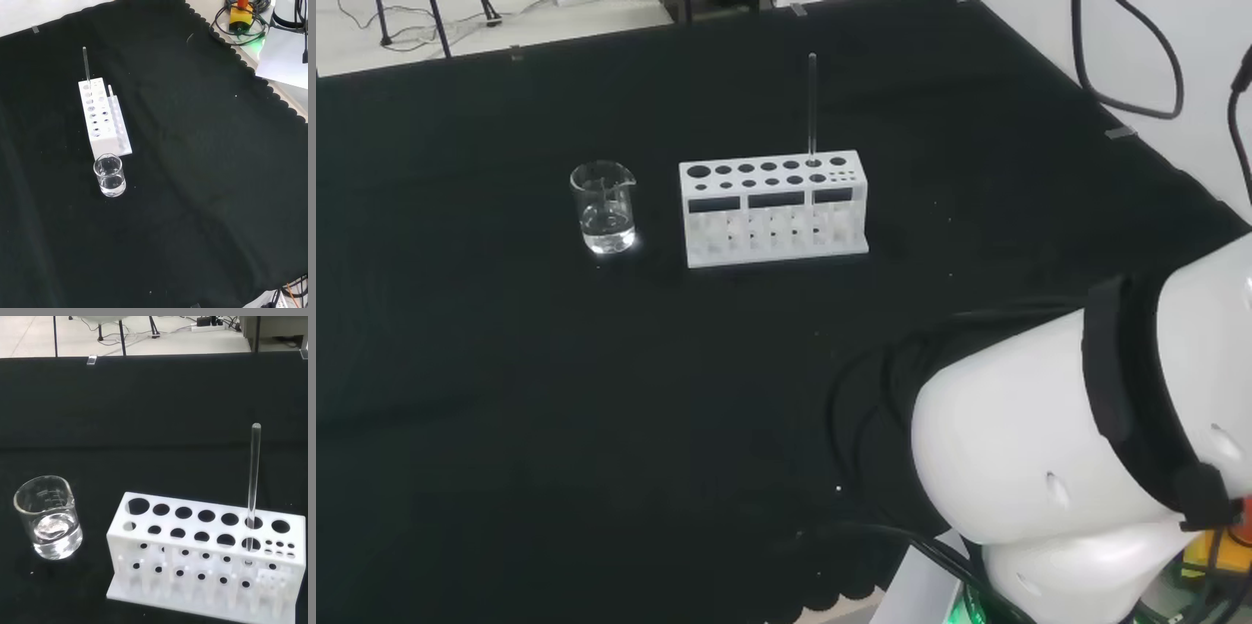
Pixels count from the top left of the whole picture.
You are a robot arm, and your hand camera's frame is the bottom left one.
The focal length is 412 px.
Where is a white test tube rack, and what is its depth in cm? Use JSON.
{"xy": [206, 559], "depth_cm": 54.9}
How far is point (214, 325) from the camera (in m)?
2.723
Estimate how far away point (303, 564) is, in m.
0.445
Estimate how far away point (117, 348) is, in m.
2.526
